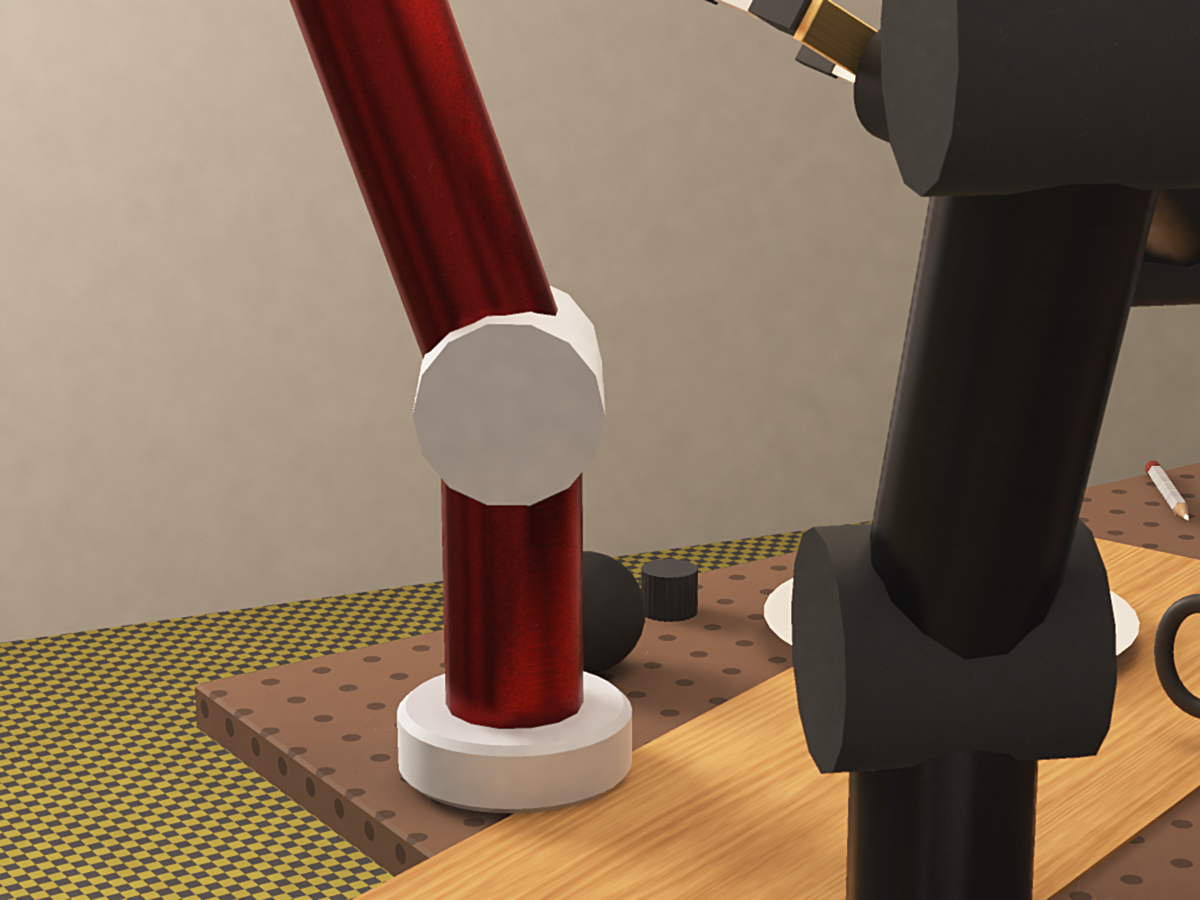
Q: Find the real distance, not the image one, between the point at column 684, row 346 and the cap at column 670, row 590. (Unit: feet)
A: They're about 8.9 feet apart.
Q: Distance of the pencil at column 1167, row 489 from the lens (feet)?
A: That's 5.8 feet.
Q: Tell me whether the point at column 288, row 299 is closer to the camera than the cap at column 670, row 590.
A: No
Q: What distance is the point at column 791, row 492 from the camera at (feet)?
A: Maybe 14.4 feet.
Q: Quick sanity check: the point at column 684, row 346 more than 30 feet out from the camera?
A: No
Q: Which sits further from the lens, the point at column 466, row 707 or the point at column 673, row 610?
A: My answer is the point at column 673, row 610.
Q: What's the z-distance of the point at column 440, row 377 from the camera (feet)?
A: I'd say 4.0 feet.
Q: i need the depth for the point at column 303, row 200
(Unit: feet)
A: Maybe 12.9 feet.
